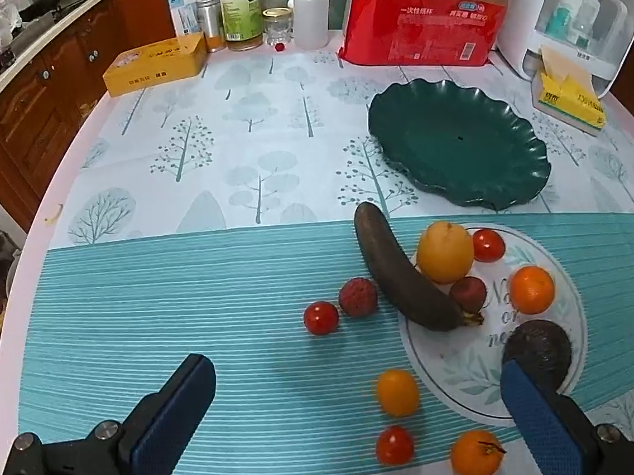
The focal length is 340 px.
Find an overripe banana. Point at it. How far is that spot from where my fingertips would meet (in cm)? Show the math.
Where the fingertips would meet: pixel (352, 350), depth ≈ 13.1 cm
Overripe banana: pixel (406, 276), depth ≈ 27.4 cm
Forward = object depth − fingertip depth = 27.4 − 13.1 = 14.3 cm
Right of the fingertips ≈ 4.3 cm
Down from the fingertips ≈ -2.3 cm
Distance = √(forward² + right² + down²) = √(14.3² + 4.3² + (-2.3)²) = 15.1 cm
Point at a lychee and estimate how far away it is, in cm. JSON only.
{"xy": [357, 296], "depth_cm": 26.9}
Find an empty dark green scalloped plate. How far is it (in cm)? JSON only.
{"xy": [459, 148], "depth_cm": 40.0}
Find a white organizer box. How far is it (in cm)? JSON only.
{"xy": [568, 17], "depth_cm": 46.2}
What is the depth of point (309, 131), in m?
0.40
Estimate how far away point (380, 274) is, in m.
0.28
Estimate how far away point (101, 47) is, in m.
1.19
